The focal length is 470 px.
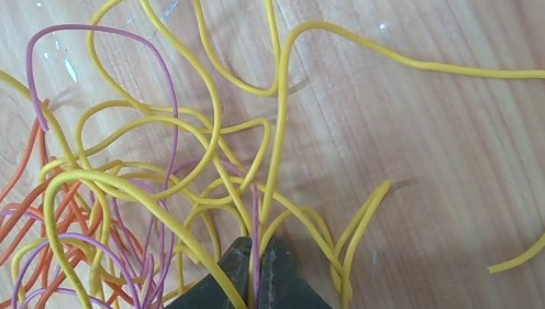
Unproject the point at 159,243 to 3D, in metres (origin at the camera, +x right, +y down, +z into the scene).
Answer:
(-0.041, 0.032, 0.168)

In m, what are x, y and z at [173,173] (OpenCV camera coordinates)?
(-0.035, 0.007, 0.164)

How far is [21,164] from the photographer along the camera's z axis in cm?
19.3

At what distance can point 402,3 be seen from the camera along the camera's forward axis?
123 mm

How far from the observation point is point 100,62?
17.1 centimetres

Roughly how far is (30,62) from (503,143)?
0.166 m

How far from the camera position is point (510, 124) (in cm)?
11.6

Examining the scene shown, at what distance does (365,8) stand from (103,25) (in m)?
0.092

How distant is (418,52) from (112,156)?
0.113 metres

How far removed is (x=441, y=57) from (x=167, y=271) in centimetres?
11.6

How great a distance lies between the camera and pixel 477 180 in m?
0.121

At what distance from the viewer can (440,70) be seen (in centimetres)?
12.1

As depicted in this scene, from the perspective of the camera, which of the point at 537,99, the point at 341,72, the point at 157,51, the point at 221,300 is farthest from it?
the point at 157,51

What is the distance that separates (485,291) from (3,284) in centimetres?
20.9

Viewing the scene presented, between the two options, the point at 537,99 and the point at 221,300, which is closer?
the point at 221,300

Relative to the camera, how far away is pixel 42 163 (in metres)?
0.191

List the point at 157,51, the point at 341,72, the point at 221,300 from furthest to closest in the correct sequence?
the point at 157,51 > the point at 341,72 > the point at 221,300

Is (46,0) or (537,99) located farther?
(46,0)

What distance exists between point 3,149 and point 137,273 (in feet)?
0.280

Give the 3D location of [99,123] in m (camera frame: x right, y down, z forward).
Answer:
(-0.064, -0.011, 0.175)

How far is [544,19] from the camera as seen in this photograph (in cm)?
11.0

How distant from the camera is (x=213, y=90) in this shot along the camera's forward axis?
0.151 metres

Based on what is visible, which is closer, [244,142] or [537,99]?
[537,99]
